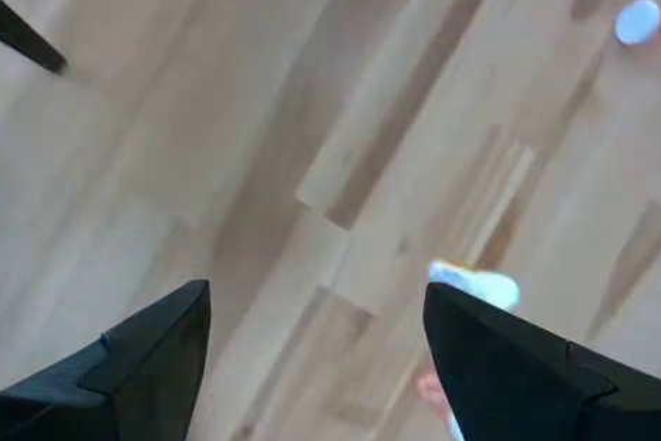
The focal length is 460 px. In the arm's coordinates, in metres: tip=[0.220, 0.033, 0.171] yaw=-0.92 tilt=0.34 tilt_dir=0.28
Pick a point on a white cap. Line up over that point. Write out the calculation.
White cap: pixel (640, 14)
Spot straight below the gripper: (264, 244)
Gap right in the picture ≈ 0.250 m
Gap up in the picture ≈ 0.150 m
Picture right, in the arm's axes = (cos(yaw), sin(yaw)) = (cos(-0.92), sin(-0.92)) = (0.606, -0.796)
Picture up, in the arm's axes = (-sin(yaw), cos(yaw)) = (0.796, 0.606)
Move = gap right × picture right + gap up × picture up = 0.250 × (0.606, -0.796) + 0.150 × (0.796, 0.606) = (0.271, -0.108) m
Target = tip + move = (0.220, 0.033) + (0.271, -0.108) = (0.491, -0.075) m
Length of the move = √(0.271² + (-0.108)²) = 0.292 m
Lined up to begin with (within 0.02 m)? 0.292 ≥ 0.02, so no
